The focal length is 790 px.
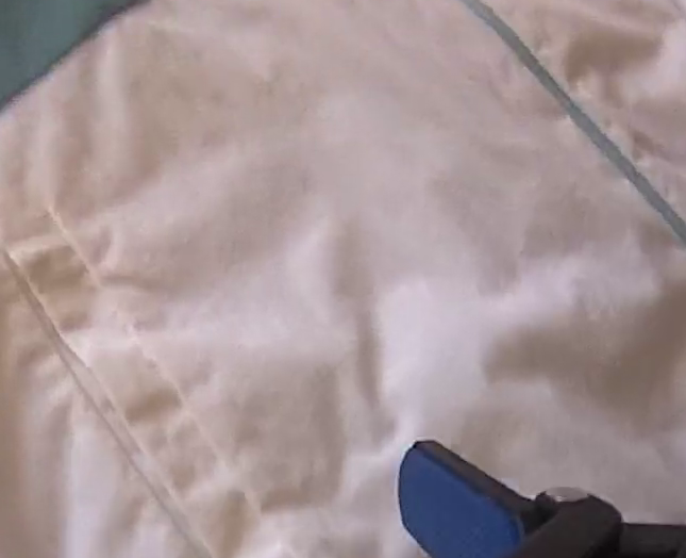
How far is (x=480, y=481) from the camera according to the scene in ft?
0.403

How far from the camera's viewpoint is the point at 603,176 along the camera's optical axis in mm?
236

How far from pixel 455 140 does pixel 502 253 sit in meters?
0.035

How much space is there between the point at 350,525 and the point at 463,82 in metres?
0.130

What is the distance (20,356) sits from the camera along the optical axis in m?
0.167

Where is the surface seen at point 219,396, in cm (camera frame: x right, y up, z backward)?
(-2.7, -2.7, -17.8)

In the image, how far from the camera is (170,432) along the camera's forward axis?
17.2cm

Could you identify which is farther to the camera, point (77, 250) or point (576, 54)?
point (576, 54)

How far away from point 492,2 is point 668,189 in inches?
3.24

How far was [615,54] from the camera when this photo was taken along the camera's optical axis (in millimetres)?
260

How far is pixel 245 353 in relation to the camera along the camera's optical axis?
0.601 ft

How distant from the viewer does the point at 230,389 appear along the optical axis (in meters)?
0.179

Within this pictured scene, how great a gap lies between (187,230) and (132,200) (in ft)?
0.051

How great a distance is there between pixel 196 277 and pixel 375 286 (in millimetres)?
45

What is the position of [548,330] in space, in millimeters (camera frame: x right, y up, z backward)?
(56, -14, -210)

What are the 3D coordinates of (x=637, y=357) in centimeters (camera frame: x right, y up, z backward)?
(8.5, -2.2, -21.7)

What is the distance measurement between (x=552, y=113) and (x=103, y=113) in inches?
5.30

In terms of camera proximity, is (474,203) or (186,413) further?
(474,203)

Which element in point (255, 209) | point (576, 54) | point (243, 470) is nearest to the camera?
point (243, 470)

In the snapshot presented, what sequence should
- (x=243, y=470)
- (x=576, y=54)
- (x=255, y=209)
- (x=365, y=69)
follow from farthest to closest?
(x=576, y=54) → (x=365, y=69) → (x=255, y=209) → (x=243, y=470)

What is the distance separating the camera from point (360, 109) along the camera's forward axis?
8.56 inches

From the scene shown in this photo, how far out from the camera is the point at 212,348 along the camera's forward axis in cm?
18.2
